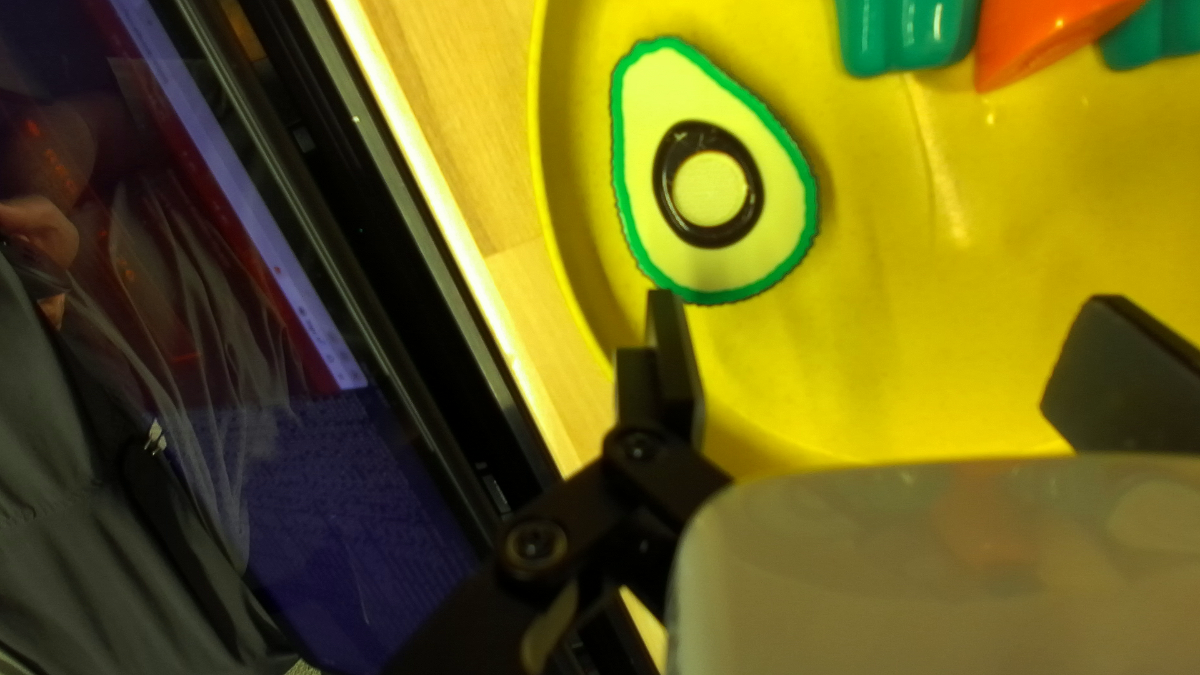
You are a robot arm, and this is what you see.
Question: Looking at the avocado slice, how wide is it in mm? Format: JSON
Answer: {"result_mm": 46}

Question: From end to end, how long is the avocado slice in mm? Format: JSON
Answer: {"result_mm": 65}

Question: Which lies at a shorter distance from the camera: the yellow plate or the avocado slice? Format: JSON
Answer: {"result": "avocado slice"}

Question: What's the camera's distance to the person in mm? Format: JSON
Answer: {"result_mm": 475}

